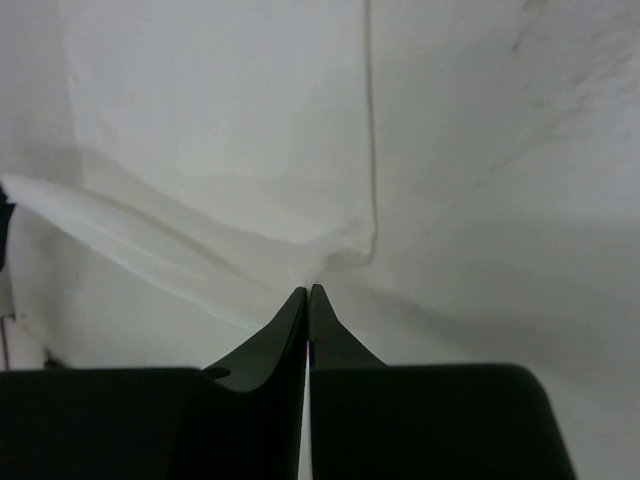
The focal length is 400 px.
- The fabric seen at x=250, y=178 is how far from the camera (m)? A rough figure will do. Reply in plain English.
- The fabric seen at x=250, y=178 appears at a camera distance of 0.23 m.
- Is point x=214, y=129 or is point x=127, y=29 the farther one from the camera? Reply in plain English.
- When point x=214, y=129 and point x=127, y=29 are compared by camera distance, the farther is point x=127, y=29.
- Give me the range from the camera to point x=428, y=393. [m] A rough figure will do. Reply in plain English.
- From the viewpoint of this photo, point x=428, y=393 is 0.03 m away.
- How far back from the lens is point x=478, y=400 (m)? A rough figure will do. Reply in plain English.
- Point x=478, y=400 has a depth from the camera of 0.03 m.
